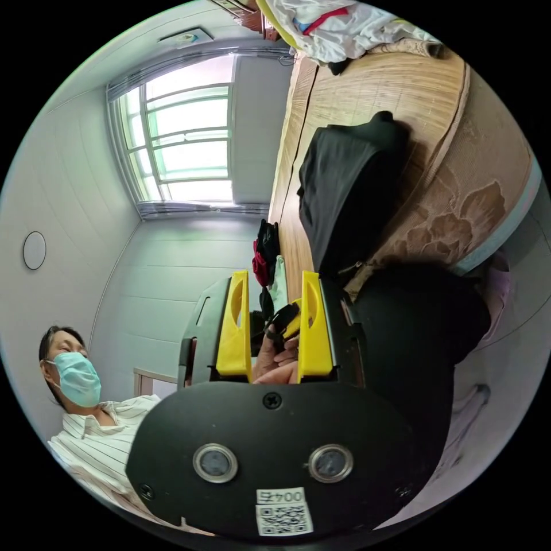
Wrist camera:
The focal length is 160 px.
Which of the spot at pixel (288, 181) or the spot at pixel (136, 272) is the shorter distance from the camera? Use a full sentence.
Comparing the spot at pixel (288, 181) with the spot at pixel (136, 272), the nearer to the camera is the spot at pixel (288, 181).
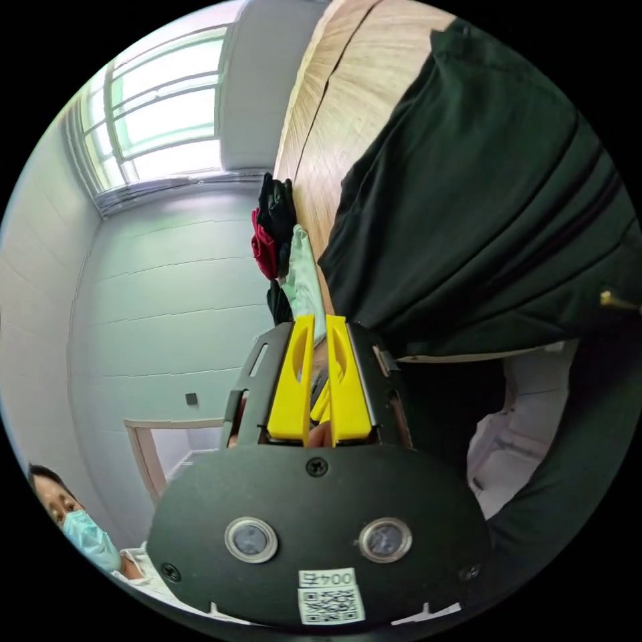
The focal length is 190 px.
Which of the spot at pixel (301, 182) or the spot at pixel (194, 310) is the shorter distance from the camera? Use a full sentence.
Comparing the spot at pixel (301, 182) with the spot at pixel (194, 310), the nearer to the camera is the spot at pixel (301, 182).
